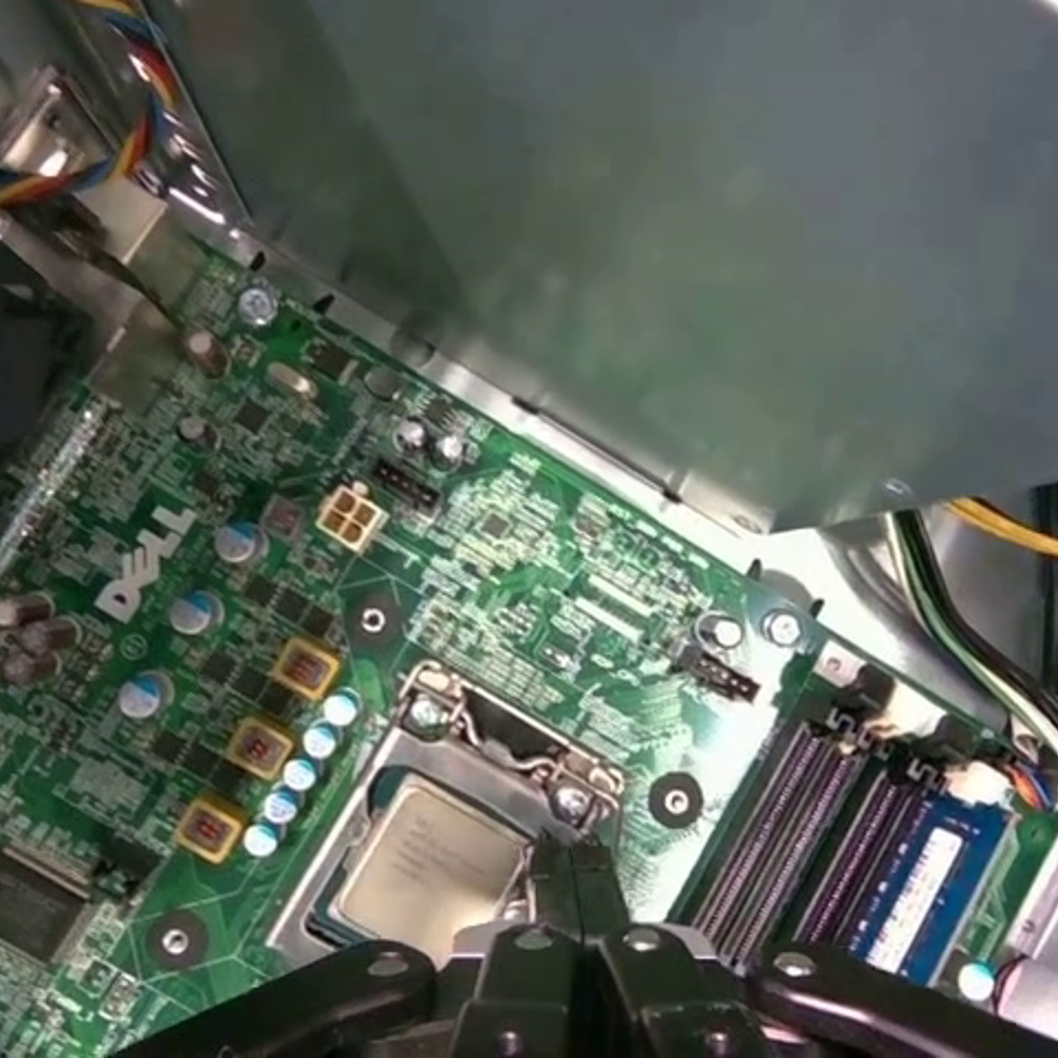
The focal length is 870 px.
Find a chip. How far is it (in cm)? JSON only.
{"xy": [20, 902], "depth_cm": 17.1}
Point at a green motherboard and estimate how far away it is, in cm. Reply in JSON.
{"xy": [241, 545], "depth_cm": 17.4}
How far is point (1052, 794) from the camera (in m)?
0.186
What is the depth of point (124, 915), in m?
0.174
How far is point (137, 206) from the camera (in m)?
0.157
